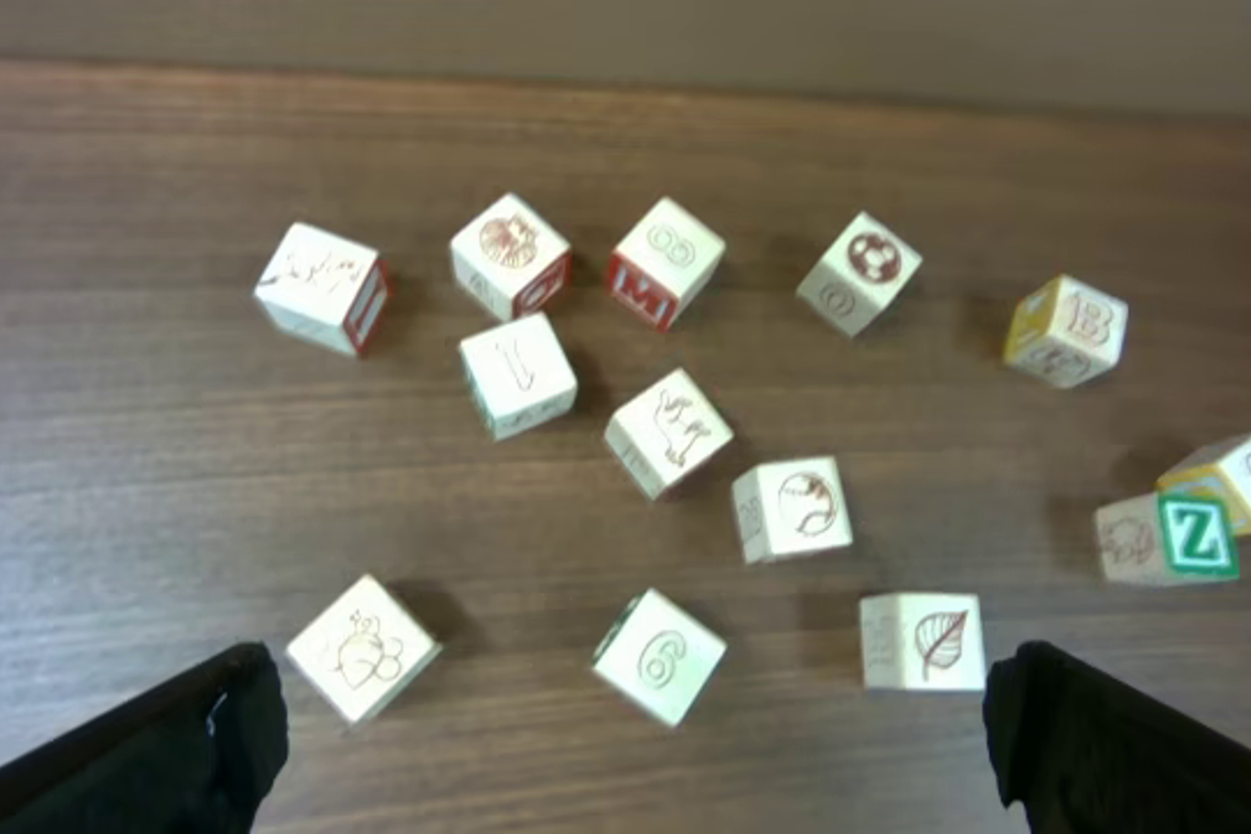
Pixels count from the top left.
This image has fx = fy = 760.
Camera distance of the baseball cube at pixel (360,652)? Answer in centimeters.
The baseball cube at pixel (360,652) sits about 21.9 cm away.
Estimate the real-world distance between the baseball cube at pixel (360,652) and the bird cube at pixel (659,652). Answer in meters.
Straight line: 0.089 m.
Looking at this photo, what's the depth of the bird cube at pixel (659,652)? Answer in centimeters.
23.3 cm or so.
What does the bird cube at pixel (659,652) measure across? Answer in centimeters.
It's about 3.3 cm across.
